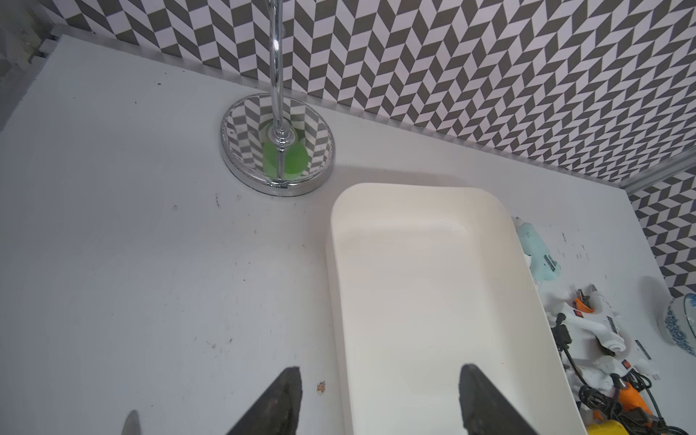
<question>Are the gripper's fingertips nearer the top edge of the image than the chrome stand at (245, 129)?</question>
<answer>No</answer>
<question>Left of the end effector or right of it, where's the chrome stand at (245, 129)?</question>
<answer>Left</answer>
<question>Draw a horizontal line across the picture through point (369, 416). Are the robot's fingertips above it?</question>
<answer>Yes</answer>
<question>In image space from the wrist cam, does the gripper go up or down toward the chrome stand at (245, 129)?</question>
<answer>Up</answer>
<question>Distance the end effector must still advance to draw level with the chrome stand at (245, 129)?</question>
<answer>285mm</answer>
